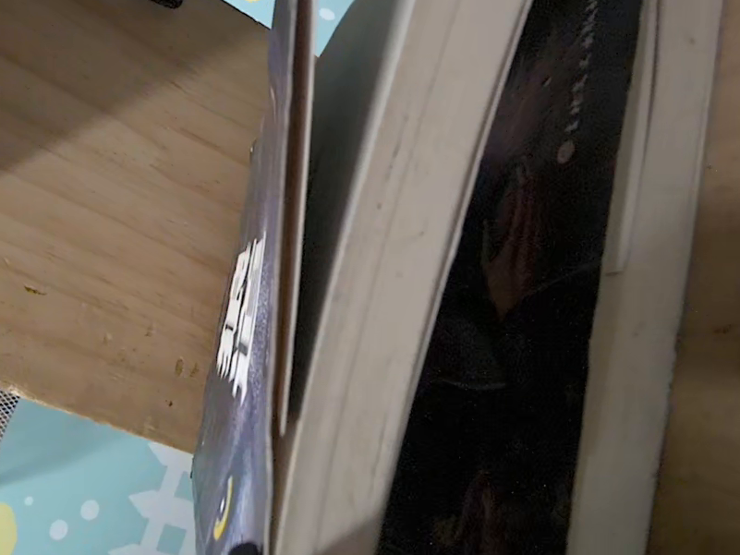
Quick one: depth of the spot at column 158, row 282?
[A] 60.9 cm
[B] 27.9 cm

B

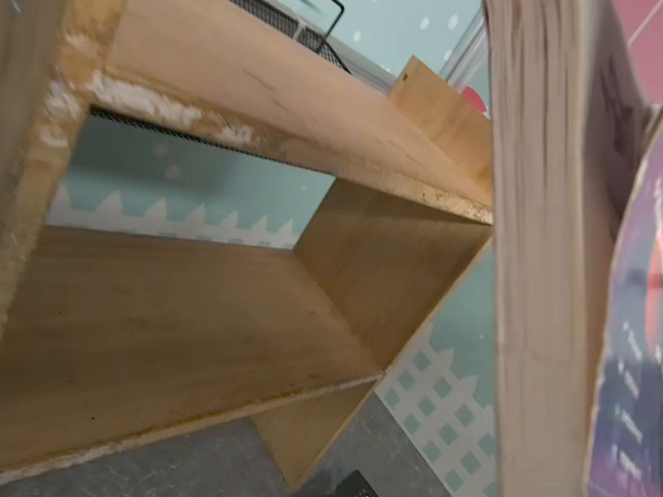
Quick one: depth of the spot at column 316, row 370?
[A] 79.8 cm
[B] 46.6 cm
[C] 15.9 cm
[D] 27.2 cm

B

